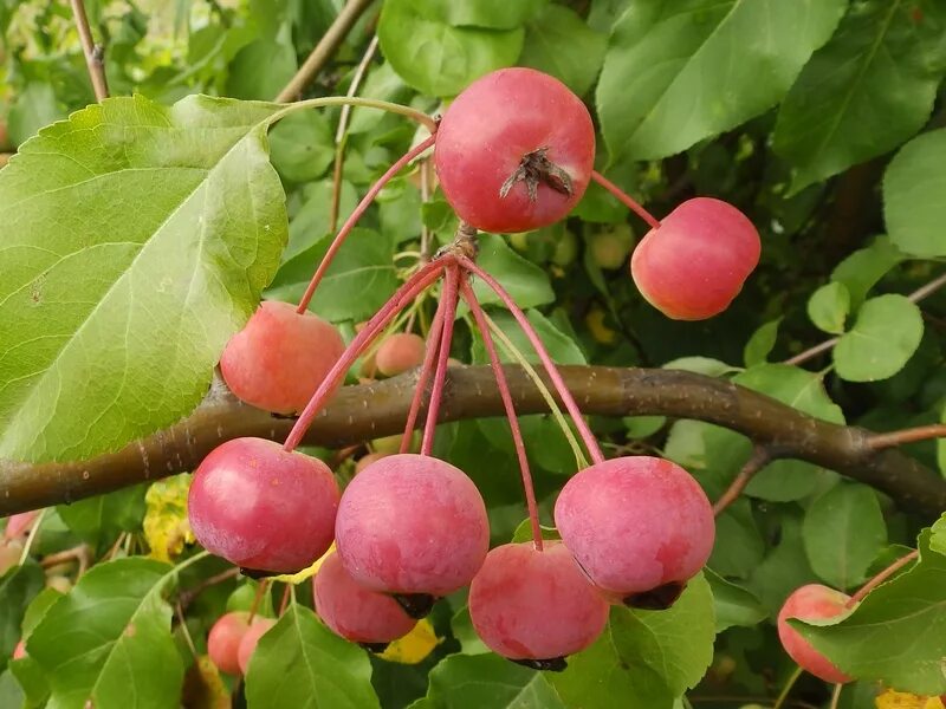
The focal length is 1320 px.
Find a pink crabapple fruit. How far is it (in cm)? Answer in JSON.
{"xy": [514, 151], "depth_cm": 18.8}
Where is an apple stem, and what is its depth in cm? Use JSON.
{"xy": [507, 407], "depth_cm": 21.2}
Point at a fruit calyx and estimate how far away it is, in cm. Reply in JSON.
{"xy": [538, 175], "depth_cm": 19.1}
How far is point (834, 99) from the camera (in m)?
0.294
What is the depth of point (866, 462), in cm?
28.3
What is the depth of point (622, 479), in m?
0.185
